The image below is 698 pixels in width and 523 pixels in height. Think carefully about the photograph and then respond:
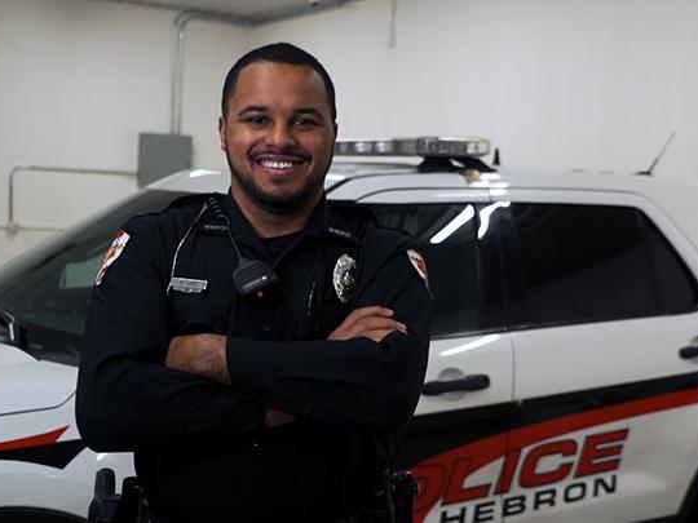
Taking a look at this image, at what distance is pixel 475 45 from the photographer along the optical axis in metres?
7.77

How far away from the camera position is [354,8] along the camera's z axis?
359 inches

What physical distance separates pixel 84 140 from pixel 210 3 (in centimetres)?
190

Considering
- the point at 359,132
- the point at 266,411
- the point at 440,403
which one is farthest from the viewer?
the point at 359,132

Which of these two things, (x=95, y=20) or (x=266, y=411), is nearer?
(x=266, y=411)

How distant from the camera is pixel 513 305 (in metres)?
2.84

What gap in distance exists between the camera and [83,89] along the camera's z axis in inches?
409

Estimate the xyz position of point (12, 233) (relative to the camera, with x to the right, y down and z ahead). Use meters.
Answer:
(-3.31, -0.28, 10.06)

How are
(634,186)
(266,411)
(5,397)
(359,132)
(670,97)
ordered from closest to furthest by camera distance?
1. (266,411)
2. (5,397)
3. (634,186)
4. (670,97)
5. (359,132)

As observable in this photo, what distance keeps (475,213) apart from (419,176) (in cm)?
20

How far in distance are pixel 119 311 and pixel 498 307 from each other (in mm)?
1395

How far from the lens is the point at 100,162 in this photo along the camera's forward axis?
1052 cm

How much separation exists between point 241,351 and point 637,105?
17.4ft

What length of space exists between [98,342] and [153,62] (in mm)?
9530

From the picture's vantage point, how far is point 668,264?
3218 millimetres

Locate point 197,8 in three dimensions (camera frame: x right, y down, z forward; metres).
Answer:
(-1.61, -2.69, 10.79)

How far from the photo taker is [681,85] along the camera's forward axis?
6.10 m

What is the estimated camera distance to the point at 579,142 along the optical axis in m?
6.78

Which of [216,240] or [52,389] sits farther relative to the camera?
[52,389]

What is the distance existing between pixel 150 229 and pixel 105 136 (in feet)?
30.0

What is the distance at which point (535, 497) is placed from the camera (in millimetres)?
2799

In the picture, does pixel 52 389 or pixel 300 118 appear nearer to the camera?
pixel 300 118

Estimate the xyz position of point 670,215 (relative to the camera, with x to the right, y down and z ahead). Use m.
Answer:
(1.06, -0.15, 3.29)
